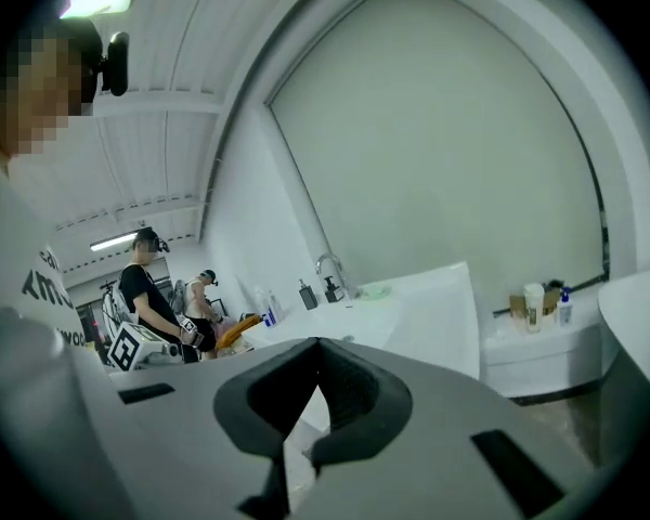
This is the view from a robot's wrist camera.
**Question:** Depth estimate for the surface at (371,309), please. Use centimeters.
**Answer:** 59.4 cm

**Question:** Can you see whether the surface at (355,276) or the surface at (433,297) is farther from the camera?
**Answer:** the surface at (355,276)

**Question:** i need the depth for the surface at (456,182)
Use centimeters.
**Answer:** 55.4 cm

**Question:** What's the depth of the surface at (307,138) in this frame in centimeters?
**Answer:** 96.4 cm

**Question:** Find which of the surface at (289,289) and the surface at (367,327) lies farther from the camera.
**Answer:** the surface at (289,289)

